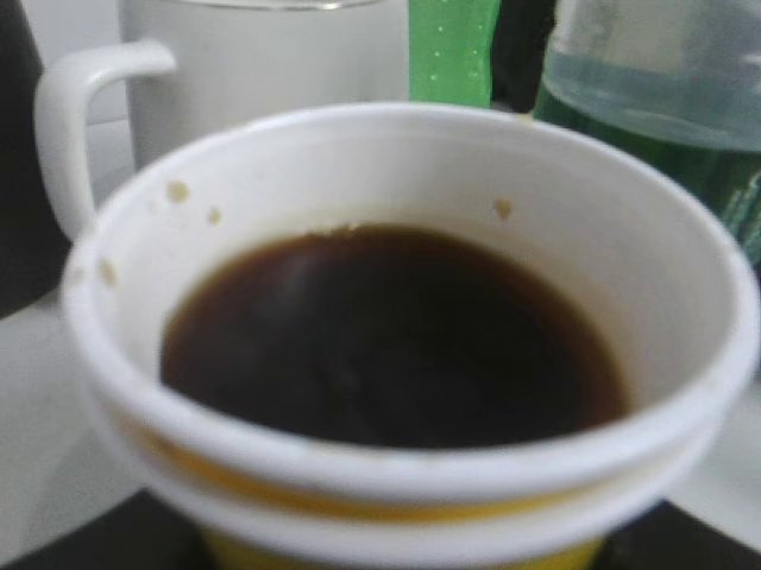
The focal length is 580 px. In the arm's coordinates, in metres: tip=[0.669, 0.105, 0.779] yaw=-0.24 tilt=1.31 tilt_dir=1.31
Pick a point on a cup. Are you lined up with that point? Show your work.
Cup: pixel (555, 201)
Going straight down, the gripper lands at: (393, 437)
Gap right in the picture ≈ 0.022 m
Gap up in the picture ≈ 0.007 m
Picture right, in the arm's axes = (cos(yaw), sin(yaw)) = (cos(-0.24), sin(-0.24)) = (0.971, -0.238)
Picture up, in the arm's axes = (-sin(yaw), cos(yaw)) = (0.238, 0.971)
Move = gap right × picture right + gap up × picture up = 0.022 × (0.971, -0.238) + 0.007 × (0.238, 0.971) = (0.023, 0.002) m
Target = tip + move = (0.669, 0.105) + (0.023, 0.002) = (0.692, 0.107) m
Distance to move = √(0.023² + 0.002²) = 0.023 m
Lined up (within 0.02 m)? 0.023 ≥ 0.02, so no
